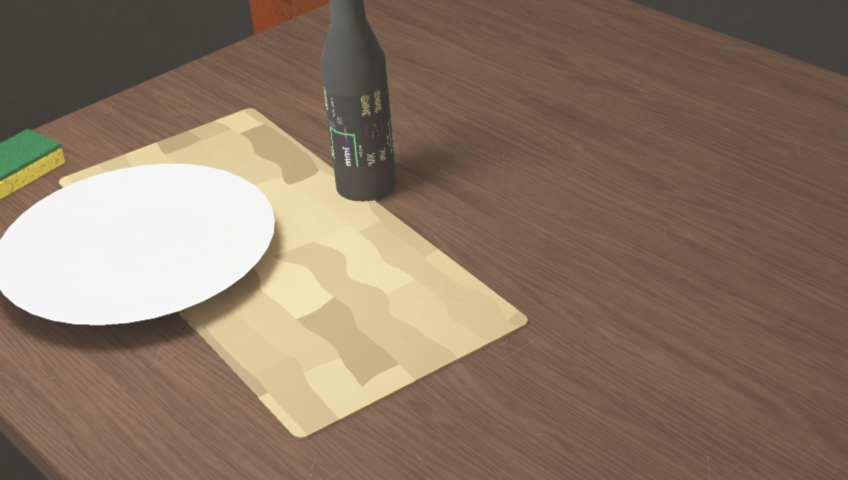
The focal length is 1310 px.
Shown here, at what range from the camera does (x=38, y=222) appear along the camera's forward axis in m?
1.233

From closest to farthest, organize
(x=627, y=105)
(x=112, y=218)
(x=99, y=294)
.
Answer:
(x=99, y=294)
(x=112, y=218)
(x=627, y=105)

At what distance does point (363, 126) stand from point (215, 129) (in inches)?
9.73

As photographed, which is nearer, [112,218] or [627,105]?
[112,218]

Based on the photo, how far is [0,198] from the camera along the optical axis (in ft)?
4.286

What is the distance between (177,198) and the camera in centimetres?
126.8

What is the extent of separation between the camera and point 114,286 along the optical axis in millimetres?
1164

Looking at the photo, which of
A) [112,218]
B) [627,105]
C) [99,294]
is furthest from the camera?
[627,105]

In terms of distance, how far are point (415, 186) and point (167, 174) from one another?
0.803 feet

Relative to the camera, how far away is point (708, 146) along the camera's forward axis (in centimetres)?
130.4

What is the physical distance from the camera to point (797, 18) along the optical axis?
3403 millimetres

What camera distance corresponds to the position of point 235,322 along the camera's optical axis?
1116mm

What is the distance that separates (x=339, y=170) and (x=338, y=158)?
14 millimetres

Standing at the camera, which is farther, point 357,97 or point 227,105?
point 227,105

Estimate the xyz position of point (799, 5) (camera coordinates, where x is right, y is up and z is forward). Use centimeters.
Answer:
(99.6, 62.2, 346.5)

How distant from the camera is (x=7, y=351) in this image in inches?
43.61

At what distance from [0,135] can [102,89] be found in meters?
0.294

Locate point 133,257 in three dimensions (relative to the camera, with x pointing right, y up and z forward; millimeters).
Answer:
(-267, -16, 1199)

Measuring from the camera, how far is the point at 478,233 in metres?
1.205

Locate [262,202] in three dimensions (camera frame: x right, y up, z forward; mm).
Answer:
(-152, 35, 1227)

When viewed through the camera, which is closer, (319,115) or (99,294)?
(99,294)

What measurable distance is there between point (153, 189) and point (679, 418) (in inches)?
22.56

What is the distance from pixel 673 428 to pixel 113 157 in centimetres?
67.9
